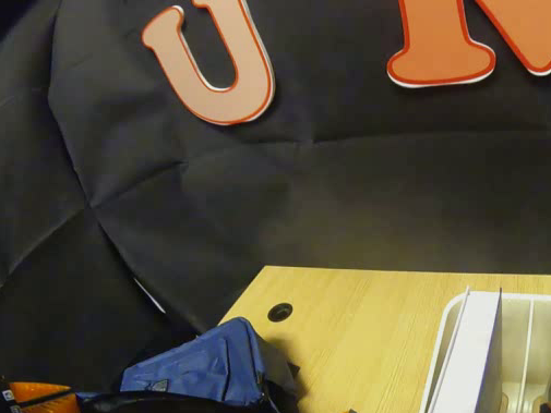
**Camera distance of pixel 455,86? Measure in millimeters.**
Somewhere near 332 mm.

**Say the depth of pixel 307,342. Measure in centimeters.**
Somewhere near 57.4 cm.

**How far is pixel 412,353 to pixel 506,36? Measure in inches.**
About 19.6 in, straight-line.

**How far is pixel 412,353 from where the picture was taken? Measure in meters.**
Roughly 0.451 m from the viewpoint.

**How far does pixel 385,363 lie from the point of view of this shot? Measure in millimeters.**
About 459 mm.

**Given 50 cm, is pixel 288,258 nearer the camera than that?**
No

